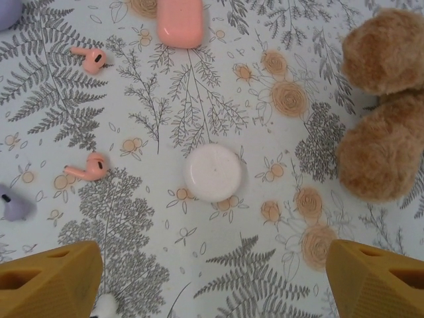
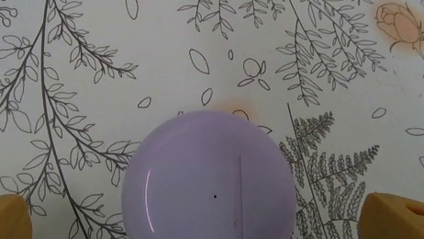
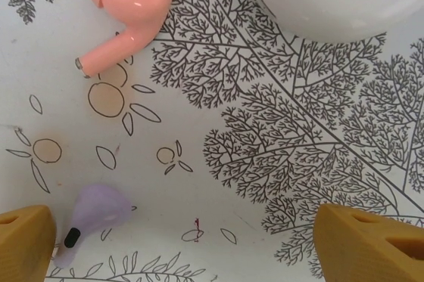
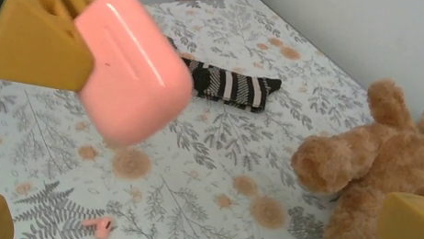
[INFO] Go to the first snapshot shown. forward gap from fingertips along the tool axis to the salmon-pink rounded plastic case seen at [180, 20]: 204 millimetres
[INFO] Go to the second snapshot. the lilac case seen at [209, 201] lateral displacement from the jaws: 4 millimetres right
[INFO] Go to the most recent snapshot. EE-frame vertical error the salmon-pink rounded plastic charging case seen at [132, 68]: 16 millimetres up
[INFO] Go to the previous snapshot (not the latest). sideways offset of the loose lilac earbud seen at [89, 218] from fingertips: 30 millimetres left
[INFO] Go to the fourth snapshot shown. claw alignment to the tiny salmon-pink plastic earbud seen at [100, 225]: 95 millimetres left, 223 millimetres down
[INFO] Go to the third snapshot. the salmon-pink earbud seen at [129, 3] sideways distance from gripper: 13 millimetres left
